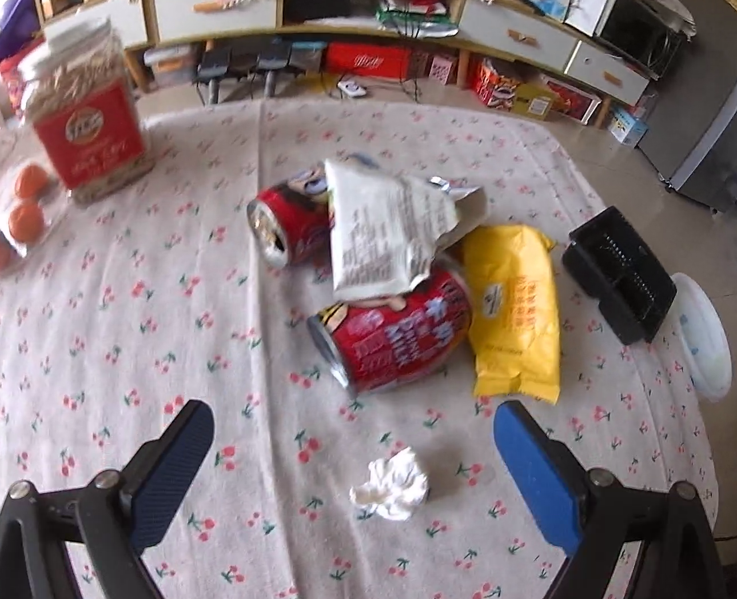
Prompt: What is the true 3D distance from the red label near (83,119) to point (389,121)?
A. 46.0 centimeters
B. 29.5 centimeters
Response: B

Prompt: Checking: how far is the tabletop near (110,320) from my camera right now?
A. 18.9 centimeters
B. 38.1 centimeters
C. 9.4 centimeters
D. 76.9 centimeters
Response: A

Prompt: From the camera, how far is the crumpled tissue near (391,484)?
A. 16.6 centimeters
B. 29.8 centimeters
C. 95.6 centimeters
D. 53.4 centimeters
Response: A

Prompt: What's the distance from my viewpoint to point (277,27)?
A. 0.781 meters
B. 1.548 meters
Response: A

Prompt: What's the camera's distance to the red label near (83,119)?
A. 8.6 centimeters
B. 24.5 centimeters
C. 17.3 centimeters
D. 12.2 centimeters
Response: C

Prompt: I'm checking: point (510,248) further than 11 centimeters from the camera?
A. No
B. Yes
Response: B

